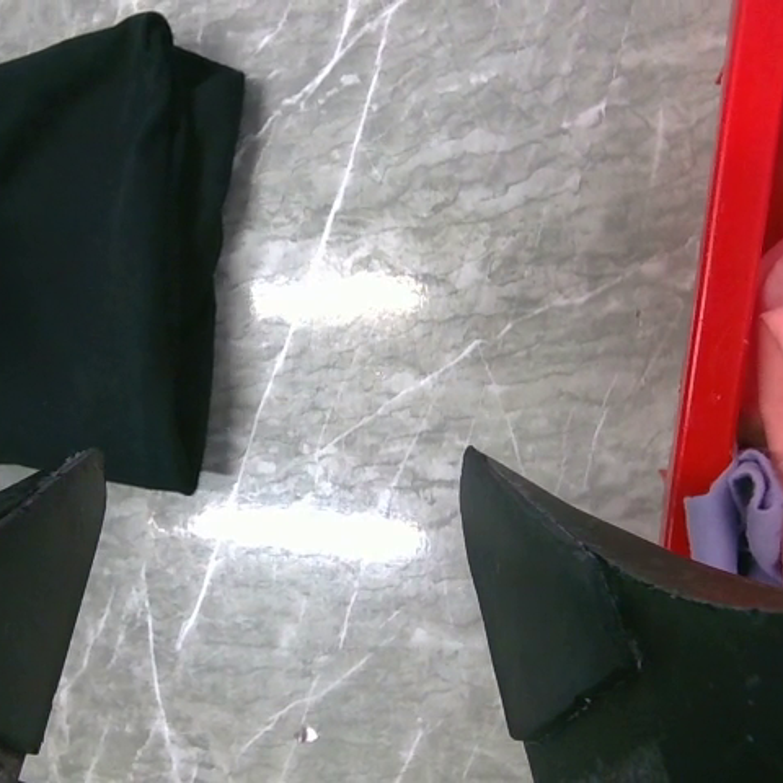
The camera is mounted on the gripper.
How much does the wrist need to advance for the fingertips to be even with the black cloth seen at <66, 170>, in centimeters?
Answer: About 21.7 cm.
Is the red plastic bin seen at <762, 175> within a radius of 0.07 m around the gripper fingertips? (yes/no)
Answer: No.
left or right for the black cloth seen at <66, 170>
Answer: Left.
